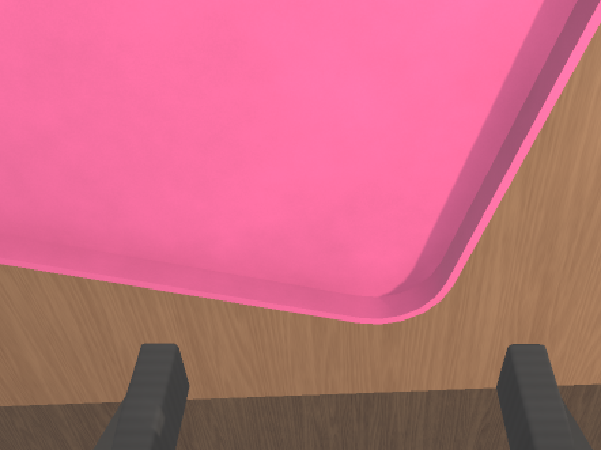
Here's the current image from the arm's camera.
pixel x=351, y=273 vs the tray at x=235, y=104 closest: tray at x=235, y=104
pixel x=2, y=174 camera range (centimetres): 30.5
lens-to-pixel x=93, y=105 distance (centimetres): 27.9
